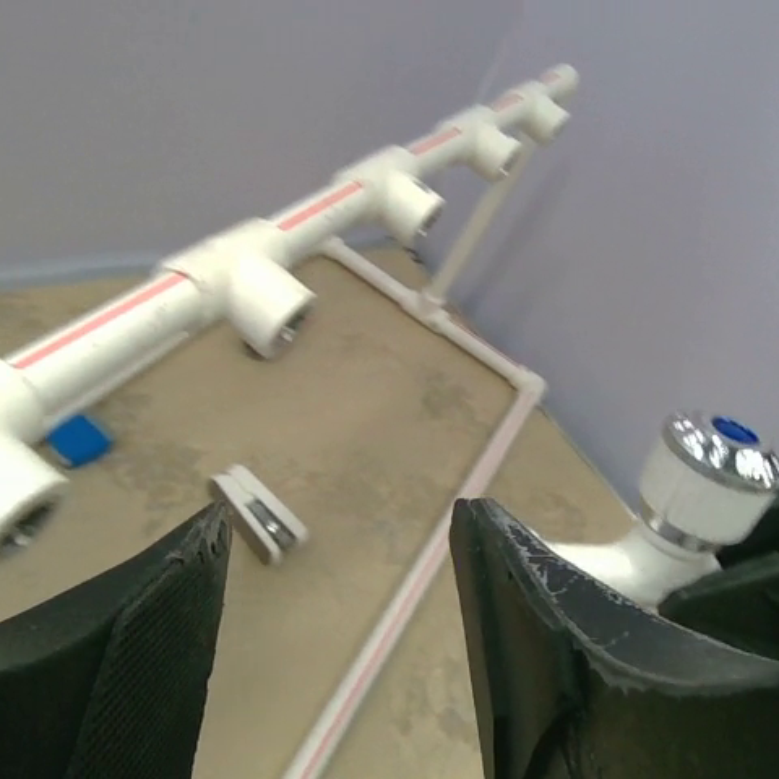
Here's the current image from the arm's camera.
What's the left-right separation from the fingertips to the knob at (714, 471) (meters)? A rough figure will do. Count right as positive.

0.11

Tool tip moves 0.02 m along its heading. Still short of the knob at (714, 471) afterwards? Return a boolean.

True

